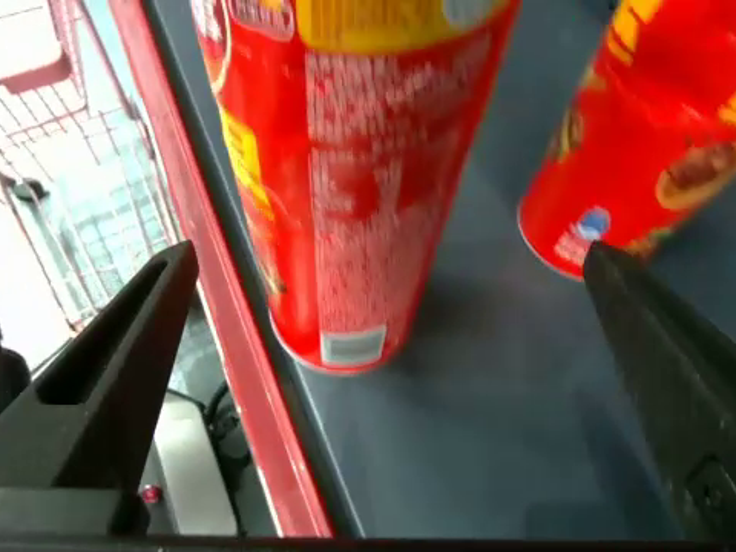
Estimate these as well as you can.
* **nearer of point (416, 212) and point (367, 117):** point (367, 117)
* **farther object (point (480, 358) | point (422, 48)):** point (480, 358)
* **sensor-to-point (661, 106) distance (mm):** 172
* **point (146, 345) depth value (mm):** 94
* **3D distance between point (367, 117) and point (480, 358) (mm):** 152
